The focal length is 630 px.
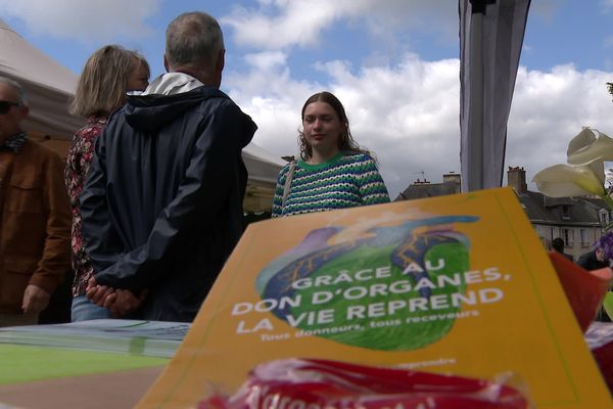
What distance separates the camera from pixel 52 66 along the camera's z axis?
4.02 meters

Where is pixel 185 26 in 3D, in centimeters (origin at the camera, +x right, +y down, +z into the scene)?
(-30, -44, 156)

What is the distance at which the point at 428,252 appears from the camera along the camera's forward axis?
396mm

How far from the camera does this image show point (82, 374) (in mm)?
476

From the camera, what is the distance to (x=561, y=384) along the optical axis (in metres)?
0.29

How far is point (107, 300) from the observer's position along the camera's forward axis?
1398 millimetres

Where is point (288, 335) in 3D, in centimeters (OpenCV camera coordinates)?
(-1, 7, 35)

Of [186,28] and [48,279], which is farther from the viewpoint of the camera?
[48,279]

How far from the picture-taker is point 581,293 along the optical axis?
0.39 metres

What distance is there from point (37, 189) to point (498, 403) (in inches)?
83.7

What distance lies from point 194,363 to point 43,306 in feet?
6.38

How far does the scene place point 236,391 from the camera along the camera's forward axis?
318mm

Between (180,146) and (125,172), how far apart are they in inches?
6.4

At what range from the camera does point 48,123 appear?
351cm

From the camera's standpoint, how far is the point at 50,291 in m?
2.10

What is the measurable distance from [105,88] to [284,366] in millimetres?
1727

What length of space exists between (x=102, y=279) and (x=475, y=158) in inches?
54.4

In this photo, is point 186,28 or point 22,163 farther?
point 22,163

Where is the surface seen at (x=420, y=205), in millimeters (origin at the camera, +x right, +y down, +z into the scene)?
(81, 0, 451)

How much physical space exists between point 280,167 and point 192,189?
324cm

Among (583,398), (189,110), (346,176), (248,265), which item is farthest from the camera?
(346,176)

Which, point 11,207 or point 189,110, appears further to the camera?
point 11,207

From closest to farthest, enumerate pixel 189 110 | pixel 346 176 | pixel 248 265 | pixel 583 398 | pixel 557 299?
1. pixel 583 398
2. pixel 557 299
3. pixel 248 265
4. pixel 189 110
5. pixel 346 176
